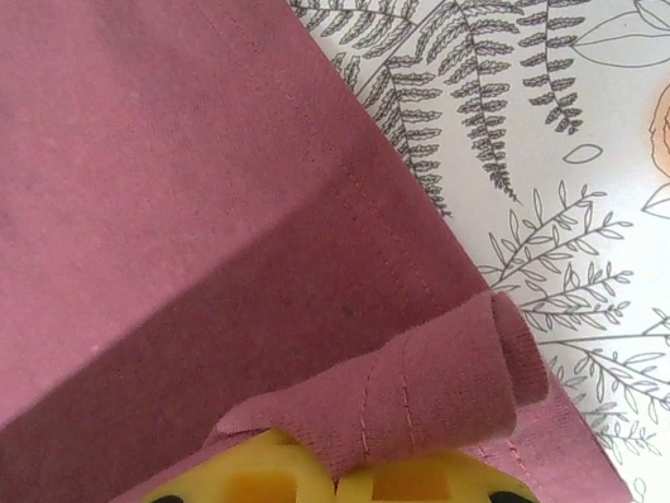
Checking the point at [105, 196] against the point at [506, 190], the one with less depth is the point at [506, 190].
The point at [283, 65] and the point at [379, 496] sit about 114 mm from each other.
The point at [105, 196] and the point at [527, 242] sit about 127 mm from each other.
The camera's distance to the point at [379, 496] comes out to 69 mm.
From the viewpoint of this photo, the point at [469, 405] is 68 mm away.
